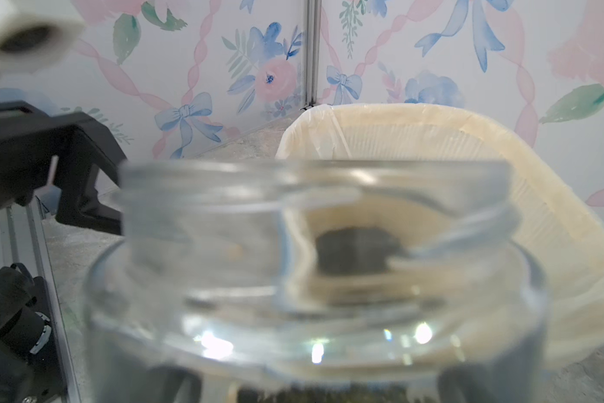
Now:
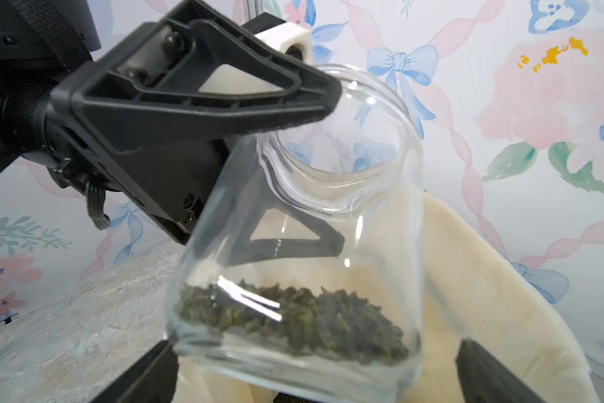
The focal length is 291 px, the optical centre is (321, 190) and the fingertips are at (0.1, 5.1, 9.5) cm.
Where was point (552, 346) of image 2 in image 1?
[603, 257]
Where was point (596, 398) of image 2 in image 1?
out of view
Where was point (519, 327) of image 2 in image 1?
[571, 243]
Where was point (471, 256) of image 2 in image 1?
[532, 182]
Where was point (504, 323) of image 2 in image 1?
[557, 240]
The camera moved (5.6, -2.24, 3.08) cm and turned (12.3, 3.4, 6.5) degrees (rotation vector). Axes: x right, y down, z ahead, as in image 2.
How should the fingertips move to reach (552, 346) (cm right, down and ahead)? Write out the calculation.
Same point in image 1: (603, 257)
Lens distortion: small, but non-square pixels can throw off triangulation
Estimated depth: about 18.1 cm
Right of the camera: about 14.4 cm
Down from the camera: about 9.1 cm
From the fingertips = (right, down, depth) - fingertips = (14.4, 9.1, 18.1) - (0.1, 5.1, 9.5) = (14.3, 4.0, 8.6) cm
Would the fingertips close on that exact spot? no
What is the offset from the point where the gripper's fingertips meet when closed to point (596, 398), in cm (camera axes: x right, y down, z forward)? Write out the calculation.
Same point in image 1: out of view, so can't triangulate
Estimated depth: about 15.3 cm
Right of the camera: about 14.5 cm
Down from the camera: about 10.2 cm
From the fingertips = (right, down, depth) - fingertips = (14.5, 10.2, 15.3) - (0.1, 5.1, 9.5) = (14.4, 5.1, 5.8) cm
Would the fingertips close on that exact spot? no
